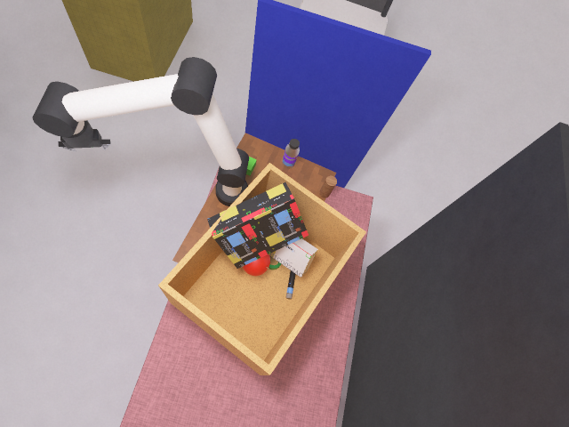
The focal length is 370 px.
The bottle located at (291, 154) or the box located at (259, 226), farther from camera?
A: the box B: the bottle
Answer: B
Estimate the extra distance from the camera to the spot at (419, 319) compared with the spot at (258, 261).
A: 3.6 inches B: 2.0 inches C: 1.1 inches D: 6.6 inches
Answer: D
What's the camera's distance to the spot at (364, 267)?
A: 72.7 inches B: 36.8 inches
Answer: A
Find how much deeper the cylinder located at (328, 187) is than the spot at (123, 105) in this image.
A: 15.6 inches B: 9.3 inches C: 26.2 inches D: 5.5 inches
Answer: A
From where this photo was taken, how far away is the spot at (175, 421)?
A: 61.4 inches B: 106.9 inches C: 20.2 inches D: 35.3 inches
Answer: D
